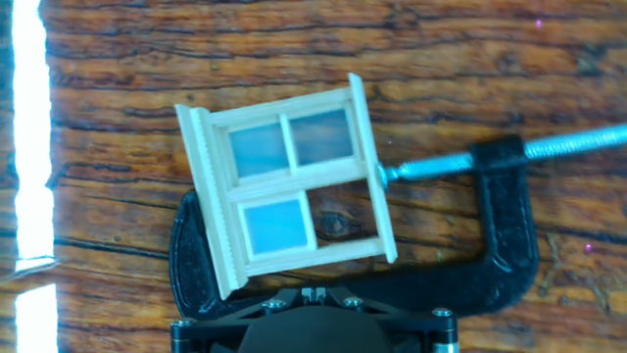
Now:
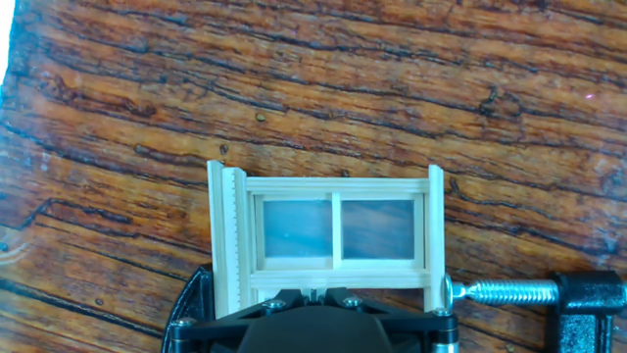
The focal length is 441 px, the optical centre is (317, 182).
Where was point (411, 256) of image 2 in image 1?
[351, 153]
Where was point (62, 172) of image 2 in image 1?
[72, 140]
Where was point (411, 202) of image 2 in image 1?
[343, 110]
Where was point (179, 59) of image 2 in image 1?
[144, 34]
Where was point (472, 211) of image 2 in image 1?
[395, 110]
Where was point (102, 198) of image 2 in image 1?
[105, 155]
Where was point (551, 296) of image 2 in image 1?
[467, 164]
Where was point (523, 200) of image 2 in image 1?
[435, 92]
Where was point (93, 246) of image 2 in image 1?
[105, 195]
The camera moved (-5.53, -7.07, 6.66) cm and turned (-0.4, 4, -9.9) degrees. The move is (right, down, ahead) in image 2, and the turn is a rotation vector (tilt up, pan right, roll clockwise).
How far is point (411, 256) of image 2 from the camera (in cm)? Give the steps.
Match in image 1: (351, 153)
Lens distortion: small
Without the rotation = (351, 153) rotated by (0.4, -4, 9.9) degrees = (325, 154)
Disparity in y = 154 − 256 = -102 px
Pixels from centre = 154 − 182 = -28 px
Depth = (focal length × move down − pixels from centre × move ahead) / disparity = (441 × (-7.07) − (-28) × 6.66) / (-102) = (-3117.87 − (-186.48)) / (-102) = -2931.39 / (-102) = 28.7 cm
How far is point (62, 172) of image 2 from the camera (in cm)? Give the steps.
Match in image 1: (72, 140)
Lens distortion: small
Without the rotation = (72, 140) rotated by (0.4, -4, 9.9) degrees = (42, 89)
Disparity in y = 89 − 172 = -83 px
Pixels from centre = 89 − 182 = -93 px
Depth = (focal length × move down − pixels from centre × move ahead) / disparity = (441 × (-7.07) − (-93) × 6.66) / (-83) = (-3117.87 − (-619.38)) / (-83) = -2498.49 / (-83) = 30.1 cm
